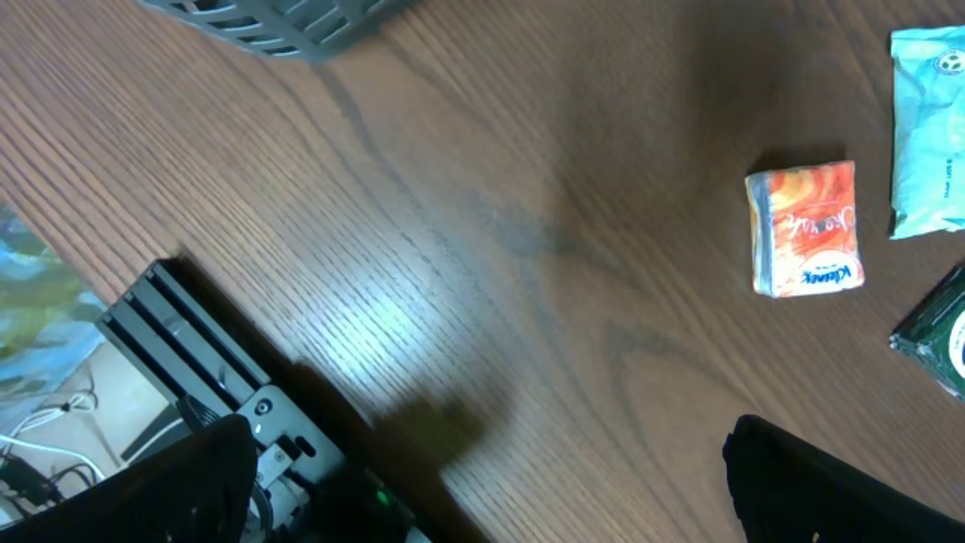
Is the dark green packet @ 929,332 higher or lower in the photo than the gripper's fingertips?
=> higher
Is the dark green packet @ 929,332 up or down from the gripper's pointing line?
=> down
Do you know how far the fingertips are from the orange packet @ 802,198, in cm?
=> 25.9 cm
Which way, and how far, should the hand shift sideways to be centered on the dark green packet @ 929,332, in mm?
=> 263 mm right
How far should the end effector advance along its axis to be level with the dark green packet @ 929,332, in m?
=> 0.172 m
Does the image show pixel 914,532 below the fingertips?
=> yes
